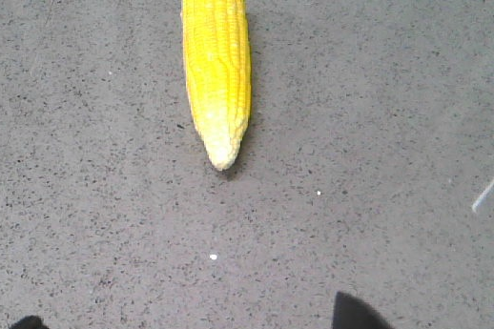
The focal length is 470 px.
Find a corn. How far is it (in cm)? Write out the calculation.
Position in the image: (215, 26)
Edges: (187, 85), (250, 84)
Span in pixels = sqrt((250 - 187)^2 + (85 - 84)^2) = 63 px
Actual span: about 4.4 cm
Distance from the camera = focal length * actual span / span in pixels = 470 * 4.4 / 63 = 32.8 cm
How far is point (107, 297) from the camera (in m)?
0.276
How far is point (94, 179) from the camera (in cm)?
32.2
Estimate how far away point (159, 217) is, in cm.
30.6
